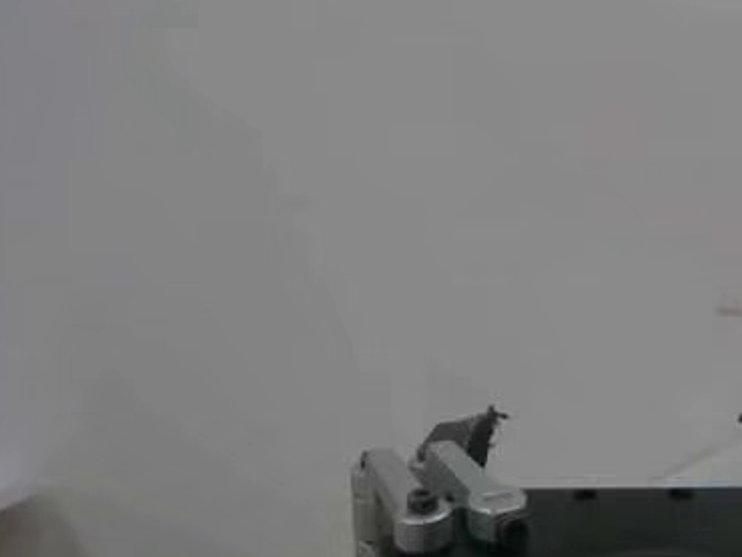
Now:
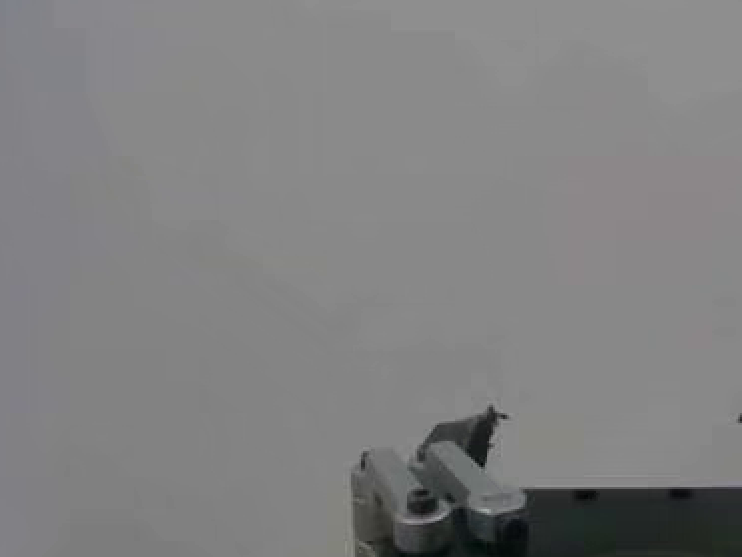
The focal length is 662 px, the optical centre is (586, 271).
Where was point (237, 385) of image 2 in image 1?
[239, 263]
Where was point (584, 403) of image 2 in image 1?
[574, 271]
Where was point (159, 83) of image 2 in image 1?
out of view
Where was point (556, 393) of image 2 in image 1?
[547, 262]
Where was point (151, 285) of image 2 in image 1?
[143, 167]
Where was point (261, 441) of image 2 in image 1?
[267, 316]
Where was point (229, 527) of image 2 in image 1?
[244, 396]
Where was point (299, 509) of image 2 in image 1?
[309, 378]
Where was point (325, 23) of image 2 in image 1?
out of view
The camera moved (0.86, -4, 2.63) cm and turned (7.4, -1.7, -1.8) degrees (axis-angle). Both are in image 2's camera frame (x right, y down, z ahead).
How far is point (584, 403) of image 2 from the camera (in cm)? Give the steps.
Same point in image 1: (574, 271)
Lens distortion: small
Without the rotation = (574, 271) rotated by (-7.4, 1.7, 1.8) degrees = (592, 357)
Parallax in y = 357 − 403 = -46 px
Pixels from centre = 357 − 271 = 86 px
Depth = (focal length × move down − pixels from centre × move ahead) / parallax = (662 × (-4) − 86 × 2.63) / (-46) = (-2648 − 226.18) / (-46) = -2874.18 / (-46) = 62.5 cm
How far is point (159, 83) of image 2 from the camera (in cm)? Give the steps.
Same point in image 1: out of view, so can't triangulate
Depth by eye ≈ 58.0 cm
